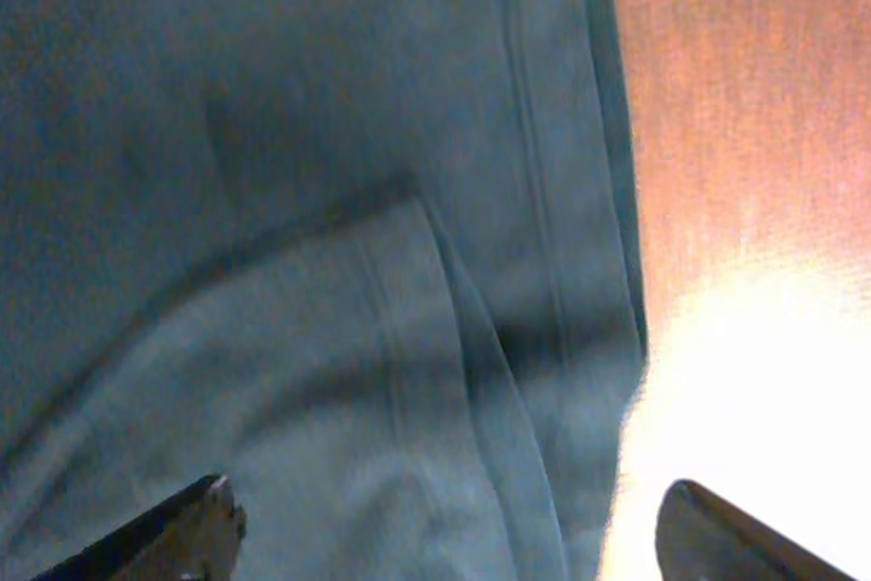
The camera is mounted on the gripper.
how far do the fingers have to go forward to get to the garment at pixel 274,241 approx. 107 millimetres
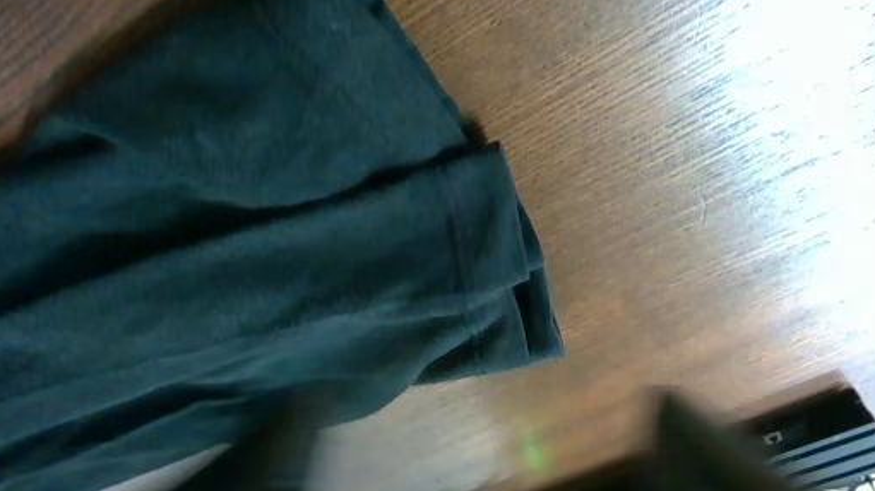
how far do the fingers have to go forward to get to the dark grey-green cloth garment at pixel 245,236 approx. 100 millimetres
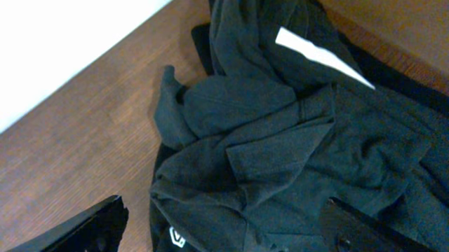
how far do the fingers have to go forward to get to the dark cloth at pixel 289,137 approx. 77 millimetres
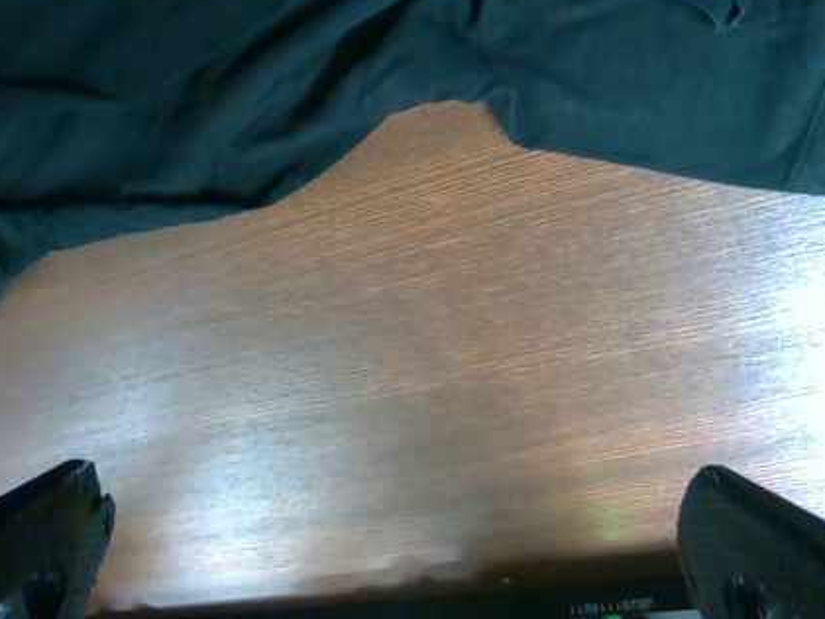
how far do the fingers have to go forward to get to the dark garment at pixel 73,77 approx. 260 millimetres
